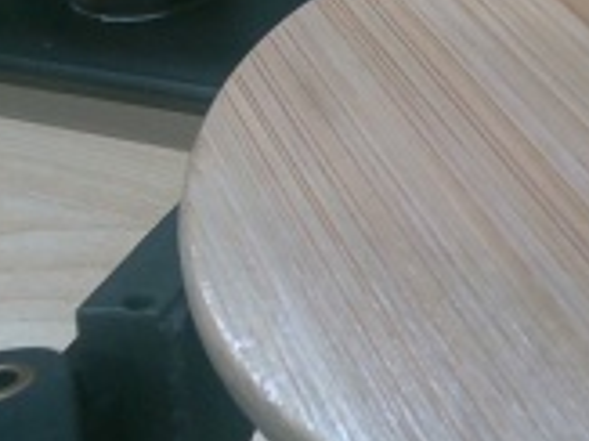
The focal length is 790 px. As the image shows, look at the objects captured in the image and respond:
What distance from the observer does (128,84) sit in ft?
0.78

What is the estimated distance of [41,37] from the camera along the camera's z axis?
0.27 m

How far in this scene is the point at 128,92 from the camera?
0.24 m

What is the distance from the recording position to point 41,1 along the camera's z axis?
281 mm

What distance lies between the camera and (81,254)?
8.71 inches

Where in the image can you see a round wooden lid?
[572, 215]

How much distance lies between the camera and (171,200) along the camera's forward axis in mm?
227
